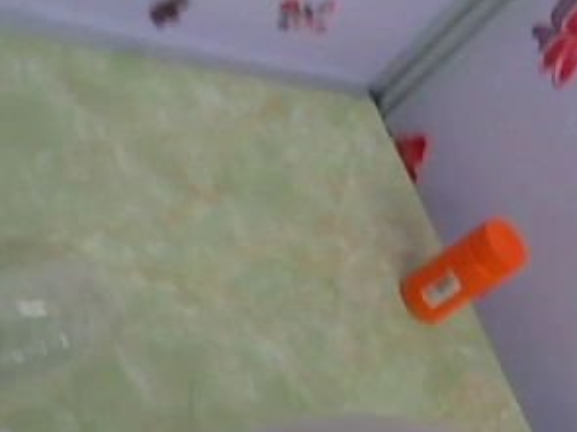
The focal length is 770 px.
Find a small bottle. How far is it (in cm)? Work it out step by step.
Position in the image: (472, 264)
Edge pixels: (407, 307), (516, 235)
Size in pixels = sqrt((516 - 407)**2 + (307 - 235)**2) = 131 px
Physical size ~ 11.8 cm
Distance from the camera = focal length * physical size / size in pixels = 770 * 11.8 / 131 = 69.4 cm
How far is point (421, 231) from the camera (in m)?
0.790
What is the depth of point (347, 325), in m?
0.645
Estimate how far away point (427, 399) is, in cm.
66.5
